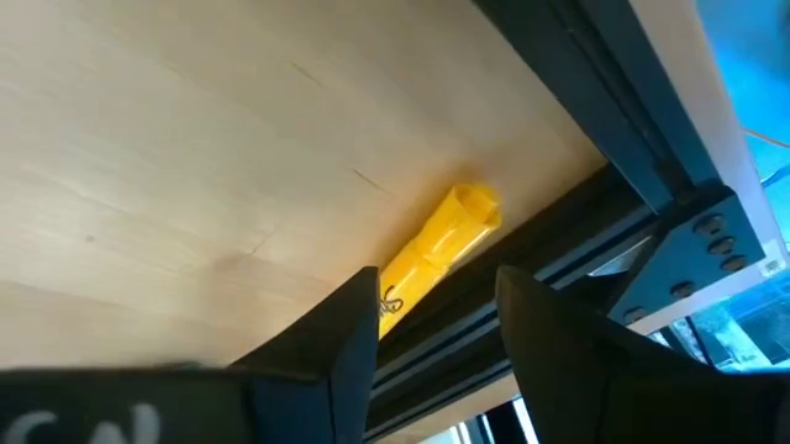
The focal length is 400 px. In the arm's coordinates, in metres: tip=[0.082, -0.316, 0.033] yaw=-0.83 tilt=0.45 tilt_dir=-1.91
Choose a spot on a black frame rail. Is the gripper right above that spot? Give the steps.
Black frame rail: at (556, 248)
Going straight down, the gripper lands at: (412, 233)
Error right in the picture ≈ 0.049 m
Error up in the picture ≈ -0.012 m
Picture right, in the arm's axes = (cos(yaw), sin(yaw)) = (cos(-0.83), sin(-0.83)) = (0.675, -0.738)
Picture up, in the arm's axes = (-sin(yaw), cos(yaw)) = (0.738, 0.675)
Move = error right × picture right + error up × picture up = 0.049 × (0.675, -0.738) + (-0.012) × (0.738, 0.675) = (0.024, -0.044) m
Target = tip + move = (0.082, -0.316) + (0.024, -0.044) = (0.106, -0.360) m
Distance to move = √(0.024² + (-0.044)²) = 0.050 m
Lined up (within 0.02 m)? 0.050 ≥ 0.02, so no
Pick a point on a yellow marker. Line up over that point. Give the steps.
Yellow marker: at (393, 296)
Going straight down, the gripper lands at: (412, 233)
Error right in the picture ≈ -0.007 m
Error up in the picture ≈ -0.023 m
Picture right, in the arm's axes = (cos(yaw), sin(yaw)) = (cos(-0.83), sin(-0.83)) = (0.675, -0.738)
Picture up, in the arm's axes = (-sin(yaw), cos(yaw)) = (0.738, 0.675)
Move = error right × picture right + error up × picture up = -0.007 × (0.675, -0.738) + (-0.023) × (0.738, 0.675) = (-0.022, -0.010) m
Target = tip + move = (0.082, -0.316) + (-0.022, -0.010) = (0.060, -0.326) m
Distance to move = √((-0.022)² + (-0.010)²) = 0.024 m
Lined up to begin with (within 0.02 m)? 0.024 ≥ 0.02, so no
